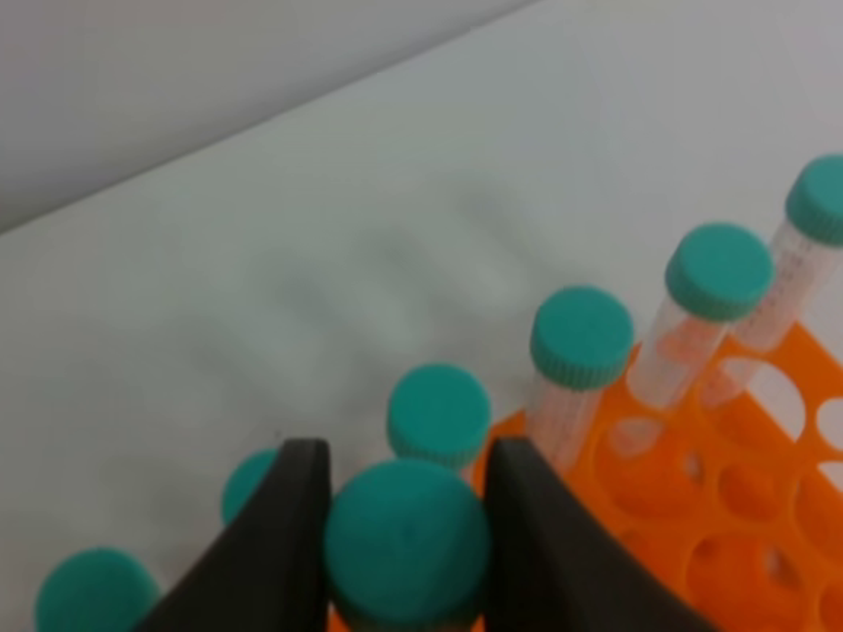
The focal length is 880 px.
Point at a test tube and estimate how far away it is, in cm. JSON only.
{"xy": [440, 405], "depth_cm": 17.7}
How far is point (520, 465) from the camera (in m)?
0.11
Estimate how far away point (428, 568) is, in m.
0.10
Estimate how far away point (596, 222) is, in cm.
36.0
